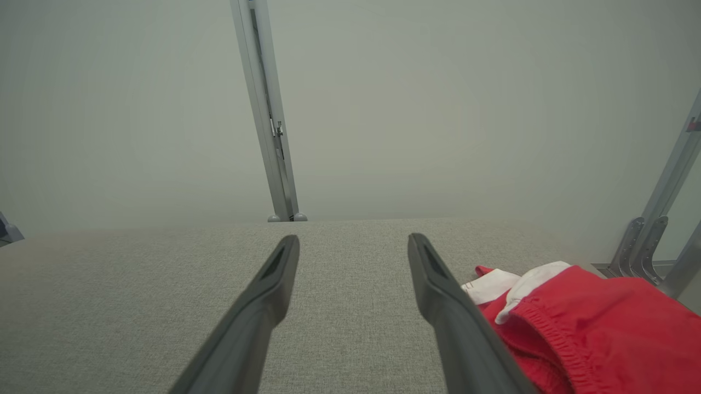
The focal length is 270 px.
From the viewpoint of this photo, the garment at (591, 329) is 19.0cm away.
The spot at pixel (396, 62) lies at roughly 59.8cm from the camera.
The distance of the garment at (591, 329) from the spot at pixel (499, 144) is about 57.7cm.
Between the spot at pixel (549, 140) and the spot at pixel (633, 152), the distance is 21.7cm.
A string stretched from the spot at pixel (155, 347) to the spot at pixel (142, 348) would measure 1.2cm.
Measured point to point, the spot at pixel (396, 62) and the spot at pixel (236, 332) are 66.8cm apart.
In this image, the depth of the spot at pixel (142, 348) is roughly 25.3cm.
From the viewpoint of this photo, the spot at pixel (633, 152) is 63.6cm away.
